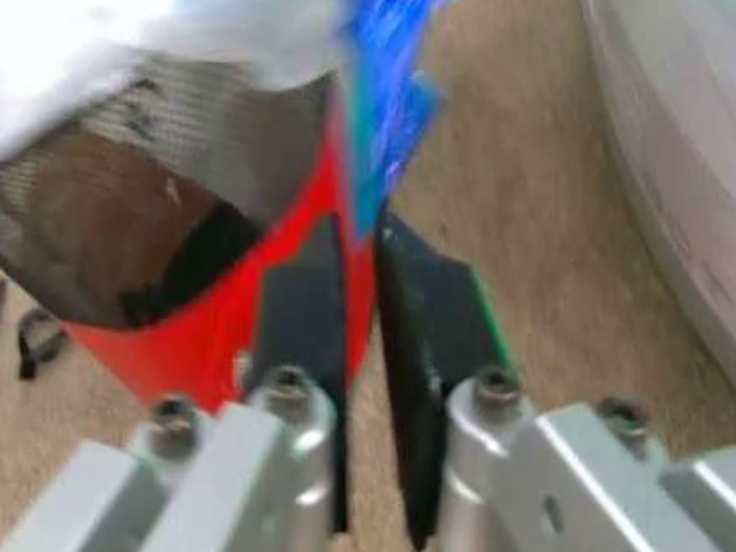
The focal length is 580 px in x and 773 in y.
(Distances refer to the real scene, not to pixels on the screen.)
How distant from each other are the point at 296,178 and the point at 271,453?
0.635ft

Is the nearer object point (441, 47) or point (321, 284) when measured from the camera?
point (321, 284)

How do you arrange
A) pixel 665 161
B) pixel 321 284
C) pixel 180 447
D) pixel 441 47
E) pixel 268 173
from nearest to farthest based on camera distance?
pixel 180 447, pixel 321 284, pixel 268 173, pixel 665 161, pixel 441 47

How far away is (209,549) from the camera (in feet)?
0.200

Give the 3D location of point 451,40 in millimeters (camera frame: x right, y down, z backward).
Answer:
(73, -157, -522)

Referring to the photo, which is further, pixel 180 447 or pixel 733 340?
pixel 733 340

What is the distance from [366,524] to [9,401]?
1.074 ft

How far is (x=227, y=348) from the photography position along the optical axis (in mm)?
275

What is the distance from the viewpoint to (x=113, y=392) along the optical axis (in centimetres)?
44.9

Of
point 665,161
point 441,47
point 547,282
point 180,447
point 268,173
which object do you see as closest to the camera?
point 180,447

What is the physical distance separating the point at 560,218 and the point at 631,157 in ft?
0.258

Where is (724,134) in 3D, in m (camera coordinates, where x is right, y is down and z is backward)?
(0.149, -0.045, -0.259)

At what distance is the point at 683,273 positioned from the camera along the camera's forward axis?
32.3 centimetres

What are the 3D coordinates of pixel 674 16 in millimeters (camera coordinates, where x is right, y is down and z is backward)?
(136, -87, -272)

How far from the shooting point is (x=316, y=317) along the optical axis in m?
0.103

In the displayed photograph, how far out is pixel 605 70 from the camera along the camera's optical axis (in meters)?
0.352

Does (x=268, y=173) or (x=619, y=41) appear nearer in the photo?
(x=268, y=173)

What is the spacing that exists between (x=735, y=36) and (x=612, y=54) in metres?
0.096

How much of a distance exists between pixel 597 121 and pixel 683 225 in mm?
154

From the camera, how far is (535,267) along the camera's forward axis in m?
0.405

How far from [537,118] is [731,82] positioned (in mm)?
214

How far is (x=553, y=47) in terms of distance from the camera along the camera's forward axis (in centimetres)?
48.9

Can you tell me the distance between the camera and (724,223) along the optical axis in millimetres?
275
